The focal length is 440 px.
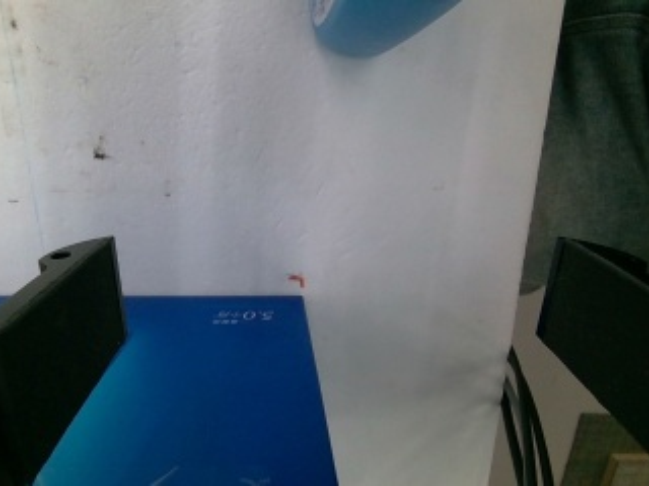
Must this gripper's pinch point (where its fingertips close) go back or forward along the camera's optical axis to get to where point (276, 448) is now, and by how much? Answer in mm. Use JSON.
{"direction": "forward", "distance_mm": 38}

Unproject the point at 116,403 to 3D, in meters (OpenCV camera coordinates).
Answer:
(-0.083, 0.064, 0.169)

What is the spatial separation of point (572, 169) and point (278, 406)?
30.5 cm

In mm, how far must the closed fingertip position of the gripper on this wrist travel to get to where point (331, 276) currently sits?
163

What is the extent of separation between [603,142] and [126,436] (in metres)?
0.377

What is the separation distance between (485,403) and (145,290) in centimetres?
24.5

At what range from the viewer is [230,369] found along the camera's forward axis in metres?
0.195

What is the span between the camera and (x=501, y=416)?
323mm

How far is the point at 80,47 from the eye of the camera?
222 millimetres

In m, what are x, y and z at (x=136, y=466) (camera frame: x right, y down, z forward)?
(-0.062, 0.074, 0.140)

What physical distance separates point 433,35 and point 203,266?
0.185m

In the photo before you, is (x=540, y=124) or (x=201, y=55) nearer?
(x=201, y=55)

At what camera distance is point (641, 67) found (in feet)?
1.100

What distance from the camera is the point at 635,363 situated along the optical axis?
7.9 centimetres

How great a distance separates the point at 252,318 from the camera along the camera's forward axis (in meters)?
0.242

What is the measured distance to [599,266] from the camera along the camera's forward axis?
8.7cm

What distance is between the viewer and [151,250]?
10.11 inches

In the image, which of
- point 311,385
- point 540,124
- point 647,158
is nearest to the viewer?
point 311,385

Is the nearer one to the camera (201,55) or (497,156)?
(201,55)

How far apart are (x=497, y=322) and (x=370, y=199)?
12.4 cm

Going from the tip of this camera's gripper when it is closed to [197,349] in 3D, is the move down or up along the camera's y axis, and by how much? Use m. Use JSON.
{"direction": "down", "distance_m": 0.044}

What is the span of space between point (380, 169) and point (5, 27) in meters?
0.214

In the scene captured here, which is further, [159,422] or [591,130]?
[591,130]

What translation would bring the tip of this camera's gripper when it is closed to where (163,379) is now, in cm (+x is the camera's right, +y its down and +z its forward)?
(-7.1, 5.2, 7.2)

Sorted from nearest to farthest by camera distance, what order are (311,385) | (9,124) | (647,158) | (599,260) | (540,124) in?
(599,260) → (311,385) → (9,124) → (540,124) → (647,158)

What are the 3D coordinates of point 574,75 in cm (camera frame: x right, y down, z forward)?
(19.4, -13.1, 35.6)

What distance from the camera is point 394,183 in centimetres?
26.4
